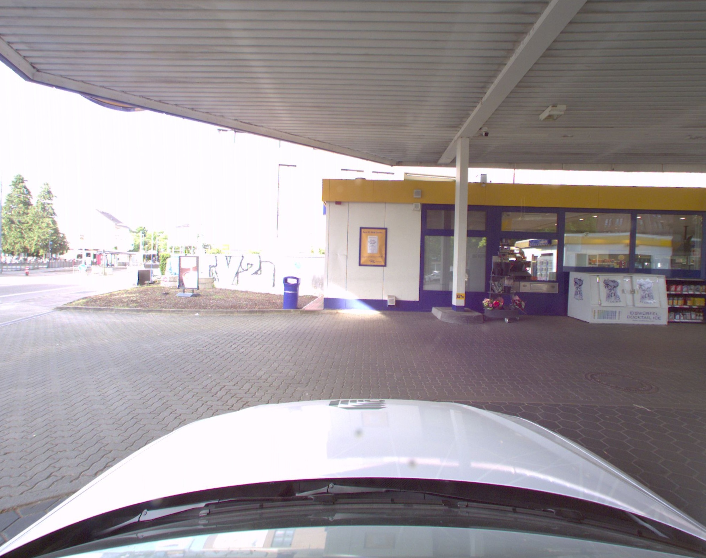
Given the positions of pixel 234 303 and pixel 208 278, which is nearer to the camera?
pixel 234 303

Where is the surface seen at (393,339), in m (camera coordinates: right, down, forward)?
(0.76, 1.13, 6.58)

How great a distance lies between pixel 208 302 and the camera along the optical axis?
11.1 m

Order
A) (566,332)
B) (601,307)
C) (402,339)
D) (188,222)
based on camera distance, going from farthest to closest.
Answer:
(188,222), (601,307), (566,332), (402,339)

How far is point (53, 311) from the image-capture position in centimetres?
1098

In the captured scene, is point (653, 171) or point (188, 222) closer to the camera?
point (653, 171)

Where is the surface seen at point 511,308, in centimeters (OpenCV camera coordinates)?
(378, 69, 818)

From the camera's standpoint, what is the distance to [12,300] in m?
14.4

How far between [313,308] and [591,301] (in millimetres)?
6940

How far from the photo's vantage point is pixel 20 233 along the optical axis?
63.2m

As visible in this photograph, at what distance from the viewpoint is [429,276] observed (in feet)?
30.8

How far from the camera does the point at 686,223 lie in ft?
36.7

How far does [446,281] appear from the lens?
30.8 feet

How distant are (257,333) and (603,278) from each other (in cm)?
821

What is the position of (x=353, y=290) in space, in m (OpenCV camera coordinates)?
(0.02, 0.30, 9.39)

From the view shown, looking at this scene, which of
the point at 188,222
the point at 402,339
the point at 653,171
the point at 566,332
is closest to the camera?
the point at 402,339

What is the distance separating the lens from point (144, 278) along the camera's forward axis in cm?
2213

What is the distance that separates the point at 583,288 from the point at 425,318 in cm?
405

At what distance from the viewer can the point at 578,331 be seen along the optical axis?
289 inches

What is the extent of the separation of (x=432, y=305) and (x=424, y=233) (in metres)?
1.96

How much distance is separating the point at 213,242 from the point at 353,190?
108ft

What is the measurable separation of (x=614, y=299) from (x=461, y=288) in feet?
11.8

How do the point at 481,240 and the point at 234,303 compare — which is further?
the point at 234,303
